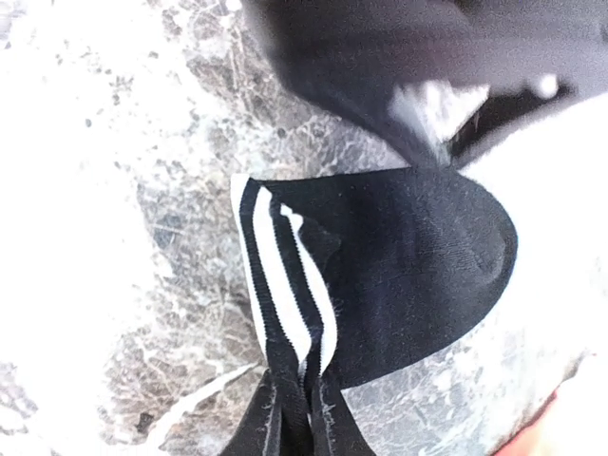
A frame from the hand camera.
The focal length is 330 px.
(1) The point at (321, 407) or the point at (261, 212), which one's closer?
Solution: the point at (321, 407)
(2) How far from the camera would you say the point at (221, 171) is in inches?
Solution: 3.6 inches
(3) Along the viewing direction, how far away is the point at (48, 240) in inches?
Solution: 2.9 inches
